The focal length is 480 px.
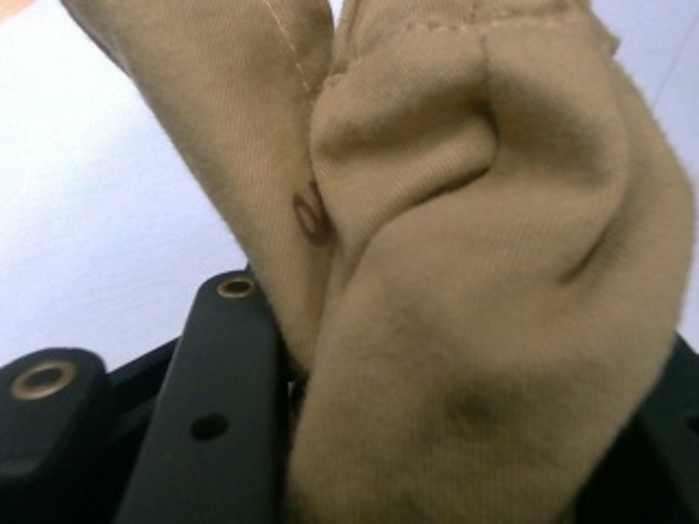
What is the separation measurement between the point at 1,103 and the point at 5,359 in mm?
125

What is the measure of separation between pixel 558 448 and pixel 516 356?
0.041 feet

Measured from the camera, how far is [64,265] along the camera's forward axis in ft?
0.635

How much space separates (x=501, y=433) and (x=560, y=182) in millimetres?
31

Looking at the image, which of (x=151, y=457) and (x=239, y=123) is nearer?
(x=151, y=457)

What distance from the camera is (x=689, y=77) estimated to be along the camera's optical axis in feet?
0.820

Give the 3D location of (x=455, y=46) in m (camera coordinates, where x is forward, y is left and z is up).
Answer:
(0.060, -0.013, 0.027)

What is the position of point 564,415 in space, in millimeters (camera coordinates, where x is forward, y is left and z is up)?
(54, -25, -18)

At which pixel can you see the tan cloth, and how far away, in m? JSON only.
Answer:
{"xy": [490, 271], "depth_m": 0.055}

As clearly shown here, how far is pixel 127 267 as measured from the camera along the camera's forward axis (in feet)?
0.639

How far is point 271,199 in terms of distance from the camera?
0.248 feet

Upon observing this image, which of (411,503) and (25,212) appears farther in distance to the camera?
(25,212)

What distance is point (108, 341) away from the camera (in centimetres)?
18.2

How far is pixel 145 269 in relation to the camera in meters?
0.195

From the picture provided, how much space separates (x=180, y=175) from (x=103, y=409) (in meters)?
0.164

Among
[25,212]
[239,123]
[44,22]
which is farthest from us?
[44,22]

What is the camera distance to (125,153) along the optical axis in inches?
8.54

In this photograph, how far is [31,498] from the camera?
0.053m
